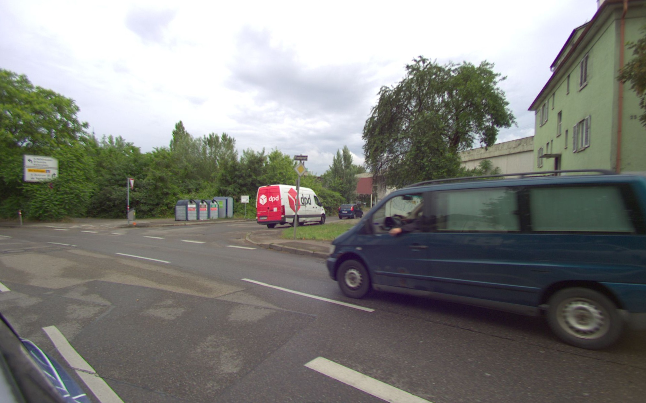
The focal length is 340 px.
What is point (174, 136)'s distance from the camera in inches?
2087

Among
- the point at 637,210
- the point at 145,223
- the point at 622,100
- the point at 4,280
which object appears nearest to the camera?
the point at 637,210

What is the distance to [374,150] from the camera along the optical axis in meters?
14.7

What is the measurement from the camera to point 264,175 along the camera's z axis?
37.0 meters

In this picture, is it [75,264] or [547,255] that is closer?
[547,255]

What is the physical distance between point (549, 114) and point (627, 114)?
10631 millimetres

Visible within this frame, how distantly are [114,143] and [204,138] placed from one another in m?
14.4

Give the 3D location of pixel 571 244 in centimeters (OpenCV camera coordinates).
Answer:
(271, 46, 359)

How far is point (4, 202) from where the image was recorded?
82.7ft

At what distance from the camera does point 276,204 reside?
1952cm

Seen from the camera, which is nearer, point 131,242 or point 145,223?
point 131,242

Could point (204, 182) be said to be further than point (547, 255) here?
Yes

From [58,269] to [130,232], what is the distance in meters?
11.8

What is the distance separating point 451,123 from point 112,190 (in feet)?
112

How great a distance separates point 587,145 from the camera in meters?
14.8

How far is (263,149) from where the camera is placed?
4421cm

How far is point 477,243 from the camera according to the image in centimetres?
418

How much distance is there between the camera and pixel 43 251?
35.5ft

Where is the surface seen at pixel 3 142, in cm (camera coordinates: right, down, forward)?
(-2278, -411, 2432)

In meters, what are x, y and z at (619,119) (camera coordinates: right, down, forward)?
(10.96, -2.86, 12.20)

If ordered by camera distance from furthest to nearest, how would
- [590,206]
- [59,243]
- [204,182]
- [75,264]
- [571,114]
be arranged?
1. [204,182]
2. [571,114]
3. [59,243]
4. [75,264]
5. [590,206]

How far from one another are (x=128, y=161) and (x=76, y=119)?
12248 millimetres

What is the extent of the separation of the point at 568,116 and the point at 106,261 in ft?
70.9
